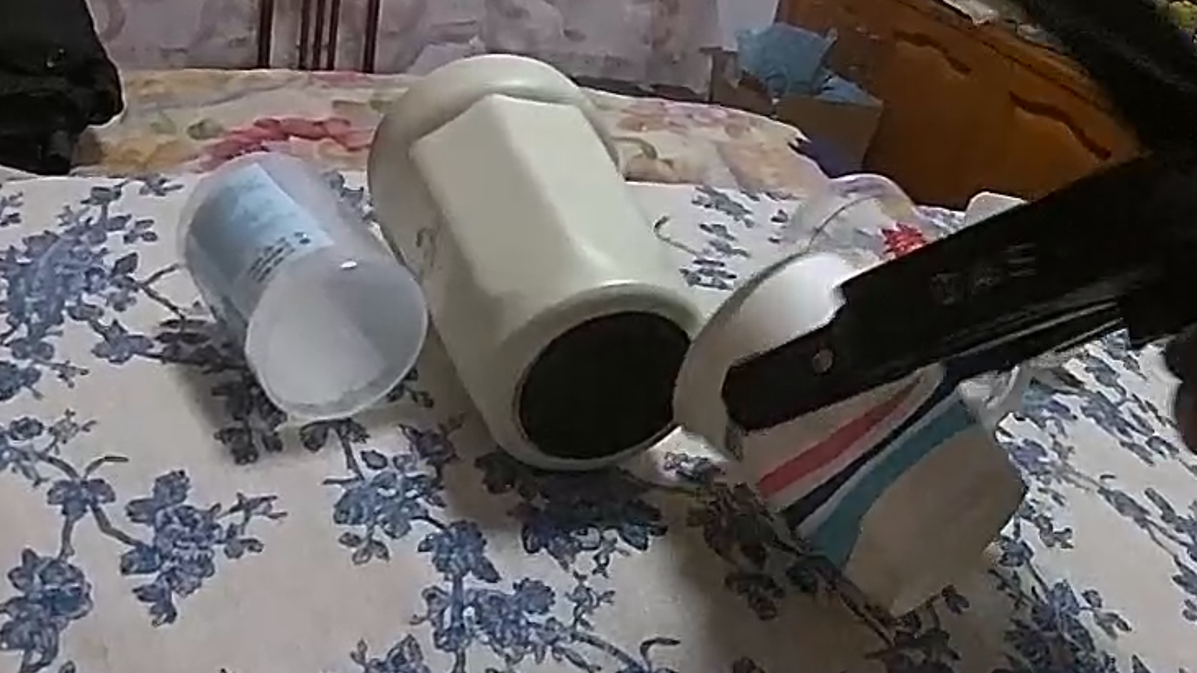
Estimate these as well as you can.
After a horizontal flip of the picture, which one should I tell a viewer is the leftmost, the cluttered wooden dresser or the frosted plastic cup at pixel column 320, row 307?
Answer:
the cluttered wooden dresser
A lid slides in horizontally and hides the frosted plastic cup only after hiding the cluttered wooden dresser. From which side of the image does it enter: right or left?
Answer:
right
